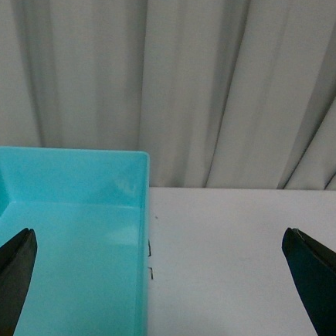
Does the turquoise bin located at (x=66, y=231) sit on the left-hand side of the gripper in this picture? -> yes
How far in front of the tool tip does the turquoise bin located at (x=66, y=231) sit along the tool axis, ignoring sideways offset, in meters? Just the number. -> 0.270
